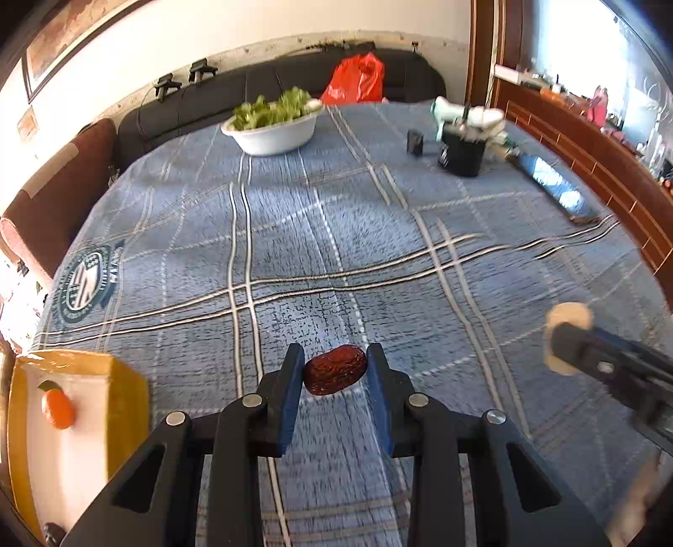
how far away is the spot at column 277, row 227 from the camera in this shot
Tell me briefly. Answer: It's roughly 22.4 cm from the lens.
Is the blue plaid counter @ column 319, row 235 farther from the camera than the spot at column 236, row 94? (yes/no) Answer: no
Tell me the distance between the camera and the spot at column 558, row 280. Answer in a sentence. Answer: The camera is 14.8 cm from the spot at column 558, row 280.
